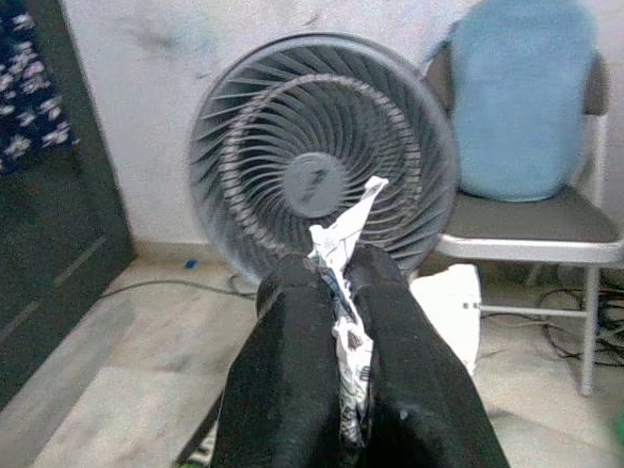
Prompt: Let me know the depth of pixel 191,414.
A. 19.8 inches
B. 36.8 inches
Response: B

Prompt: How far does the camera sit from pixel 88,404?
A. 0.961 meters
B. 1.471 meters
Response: A

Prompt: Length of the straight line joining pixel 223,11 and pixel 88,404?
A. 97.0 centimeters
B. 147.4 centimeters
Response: A

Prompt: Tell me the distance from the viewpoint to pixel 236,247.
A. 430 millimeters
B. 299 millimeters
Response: A

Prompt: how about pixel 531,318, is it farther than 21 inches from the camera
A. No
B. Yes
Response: B

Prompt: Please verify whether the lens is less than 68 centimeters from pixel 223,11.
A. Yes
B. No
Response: B

